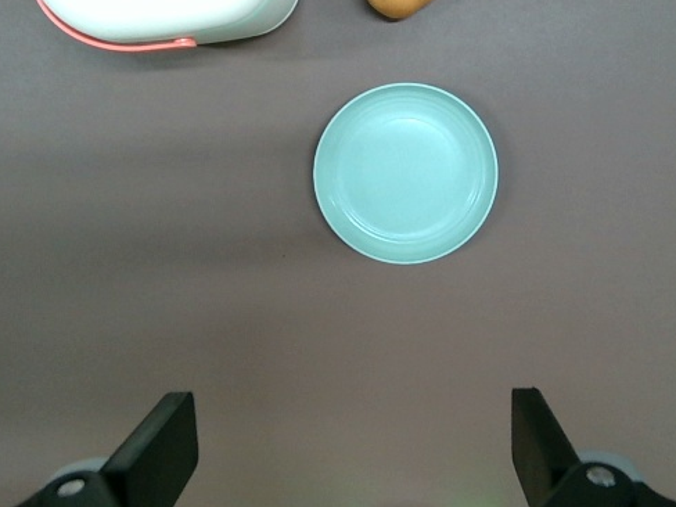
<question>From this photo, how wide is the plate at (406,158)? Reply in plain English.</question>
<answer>For the plate at (406,158), the width is 20.1cm.</answer>
